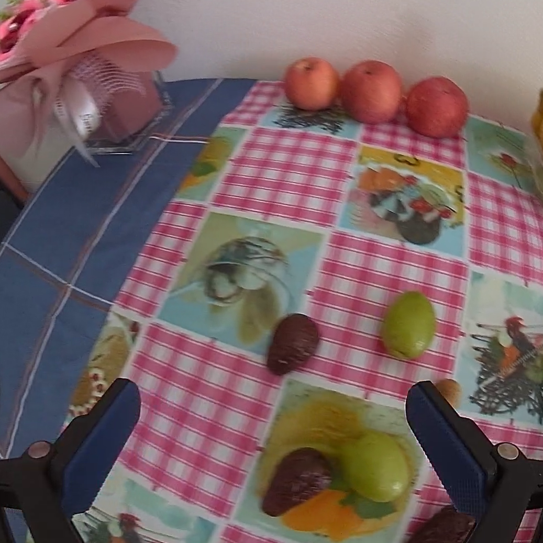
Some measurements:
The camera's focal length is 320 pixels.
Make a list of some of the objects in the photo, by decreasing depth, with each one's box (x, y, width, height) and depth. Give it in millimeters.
1. red apple: [283, 57, 56, 53]; 315 mm
2. red apple: [340, 60, 63, 64]; 288 mm
3. red apple: [405, 76, 64, 62]; 269 mm
4. clear plastic container: [53, 54, 119, 101]; 266 mm
5. small brown nut: [267, 313, 53, 62]; 208 mm
6. green fruit: [381, 291, 55, 68]; 195 mm
7. small brown nut: [434, 379, 28, 30]; 184 mm
8. green fruit: [340, 431, 71, 71]; 160 mm

